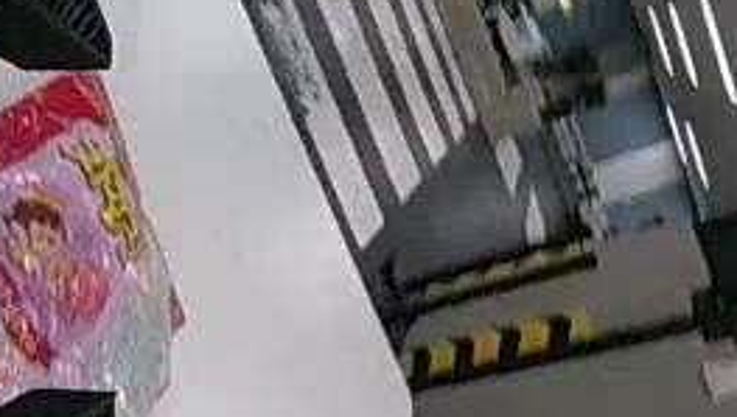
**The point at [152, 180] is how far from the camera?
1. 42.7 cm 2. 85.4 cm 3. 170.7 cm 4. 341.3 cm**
1

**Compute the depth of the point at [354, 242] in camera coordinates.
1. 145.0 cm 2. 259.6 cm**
2

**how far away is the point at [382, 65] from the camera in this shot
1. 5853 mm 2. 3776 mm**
2

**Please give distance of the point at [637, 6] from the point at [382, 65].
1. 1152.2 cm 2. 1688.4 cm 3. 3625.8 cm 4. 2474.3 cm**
1

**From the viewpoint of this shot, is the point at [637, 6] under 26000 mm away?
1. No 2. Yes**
2

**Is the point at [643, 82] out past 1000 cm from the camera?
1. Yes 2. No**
1

